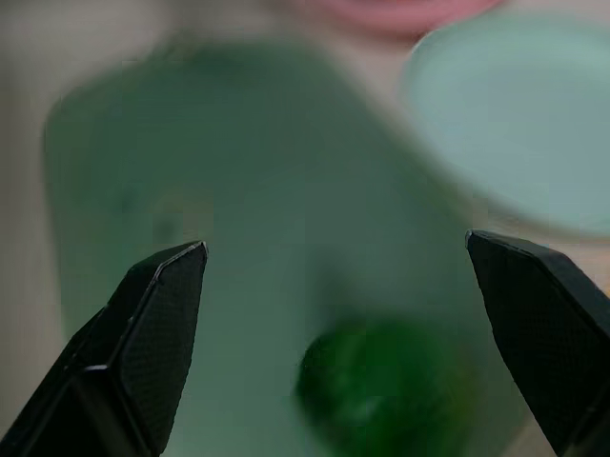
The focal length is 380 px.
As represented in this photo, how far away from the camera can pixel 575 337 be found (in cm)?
6.2

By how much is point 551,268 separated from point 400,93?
0.214 meters

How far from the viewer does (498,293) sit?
8.5 cm

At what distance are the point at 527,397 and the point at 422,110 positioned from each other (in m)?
0.210

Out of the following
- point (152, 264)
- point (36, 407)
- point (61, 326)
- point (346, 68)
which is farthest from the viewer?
point (346, 68)

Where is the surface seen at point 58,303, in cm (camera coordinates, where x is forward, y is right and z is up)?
(18.1, -11.8, -3.7)

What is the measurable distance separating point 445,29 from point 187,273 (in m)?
0.298

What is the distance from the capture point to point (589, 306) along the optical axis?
0.201ft

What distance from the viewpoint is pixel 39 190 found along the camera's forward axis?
21.9 centimetres

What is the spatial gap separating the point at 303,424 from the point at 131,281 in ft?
0.306

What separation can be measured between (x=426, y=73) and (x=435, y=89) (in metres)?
0.016

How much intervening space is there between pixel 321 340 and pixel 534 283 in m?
0.097

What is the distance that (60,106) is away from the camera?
255mm

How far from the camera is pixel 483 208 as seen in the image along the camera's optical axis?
207 mm

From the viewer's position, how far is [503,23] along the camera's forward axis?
0.978 feet

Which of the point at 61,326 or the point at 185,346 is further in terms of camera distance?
the point at 61,326

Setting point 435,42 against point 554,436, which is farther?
point 435,42

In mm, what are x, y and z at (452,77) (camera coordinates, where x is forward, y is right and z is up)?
(267, 109, 107)

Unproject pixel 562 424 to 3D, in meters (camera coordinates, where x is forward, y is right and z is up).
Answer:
(0.065, 0.046, -0.035)

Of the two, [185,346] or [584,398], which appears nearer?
[584,398]

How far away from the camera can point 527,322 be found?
0.241 ft

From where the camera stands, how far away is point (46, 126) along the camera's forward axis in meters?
0.245

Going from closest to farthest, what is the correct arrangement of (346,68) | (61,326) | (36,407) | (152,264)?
(36,407) → (152,264) → (61,326) → (346,68)
